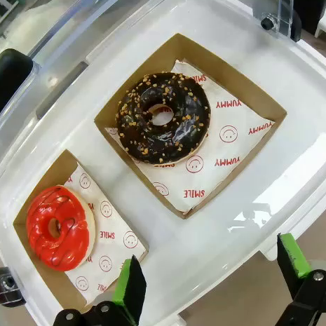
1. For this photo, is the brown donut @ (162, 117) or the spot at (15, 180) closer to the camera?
brown donut @ (162, 117)
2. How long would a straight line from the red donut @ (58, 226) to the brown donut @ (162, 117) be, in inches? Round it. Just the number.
7
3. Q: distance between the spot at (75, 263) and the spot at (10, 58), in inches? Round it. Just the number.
9
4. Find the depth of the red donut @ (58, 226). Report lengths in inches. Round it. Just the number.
10
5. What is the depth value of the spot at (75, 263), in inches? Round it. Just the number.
10
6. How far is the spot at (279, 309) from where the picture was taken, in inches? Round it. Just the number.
8
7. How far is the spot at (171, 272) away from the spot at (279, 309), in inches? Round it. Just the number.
5
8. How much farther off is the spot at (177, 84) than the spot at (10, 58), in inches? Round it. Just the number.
6
